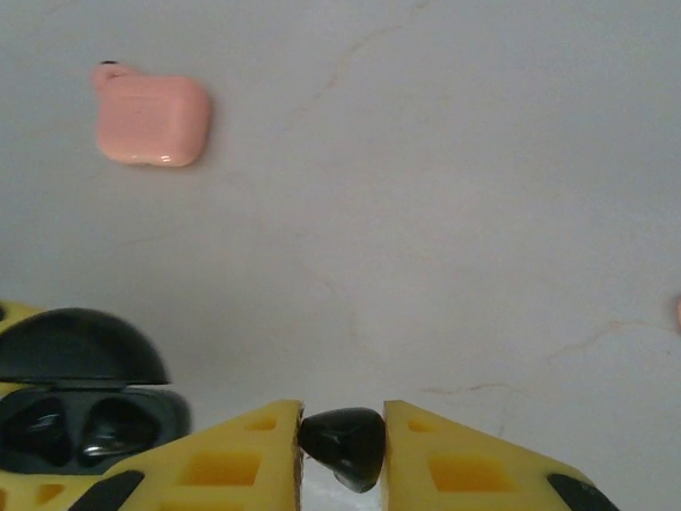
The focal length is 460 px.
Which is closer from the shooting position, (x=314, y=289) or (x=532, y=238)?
(x=532, y=238)

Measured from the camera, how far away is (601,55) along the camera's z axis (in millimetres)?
192

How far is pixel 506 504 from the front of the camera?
0.057 metres

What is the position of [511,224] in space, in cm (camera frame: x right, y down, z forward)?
(7.3, -1.3, 19.5)

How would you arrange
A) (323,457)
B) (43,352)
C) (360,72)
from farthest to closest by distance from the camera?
(360,72) > (43,352) > (323,457)

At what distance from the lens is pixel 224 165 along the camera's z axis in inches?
9.11

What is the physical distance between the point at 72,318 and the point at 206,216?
0.432 feet

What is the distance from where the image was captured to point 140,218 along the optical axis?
24.1 cm

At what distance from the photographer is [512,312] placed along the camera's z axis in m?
0.192

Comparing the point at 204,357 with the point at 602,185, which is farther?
the point at 204,357

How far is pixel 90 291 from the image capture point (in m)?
0.246

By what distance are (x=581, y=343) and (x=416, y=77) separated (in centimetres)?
13.6

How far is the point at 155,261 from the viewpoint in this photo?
0.237 m

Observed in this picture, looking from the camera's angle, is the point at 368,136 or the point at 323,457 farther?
the point at 368,136

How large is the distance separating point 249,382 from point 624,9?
9.16 inches

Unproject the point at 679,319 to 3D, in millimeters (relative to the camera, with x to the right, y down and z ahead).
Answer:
(132, 25, 176)

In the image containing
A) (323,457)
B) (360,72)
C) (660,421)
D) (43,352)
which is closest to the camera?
(323,457)

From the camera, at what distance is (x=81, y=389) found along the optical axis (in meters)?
0.110

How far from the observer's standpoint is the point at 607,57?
0.626 ft

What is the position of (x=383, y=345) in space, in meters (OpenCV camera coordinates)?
(0.019, 0.041, 0.204)

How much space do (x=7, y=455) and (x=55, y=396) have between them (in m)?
0.018

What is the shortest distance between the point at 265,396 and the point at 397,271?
0.284 feet

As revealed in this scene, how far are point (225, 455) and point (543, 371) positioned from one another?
0.512ft
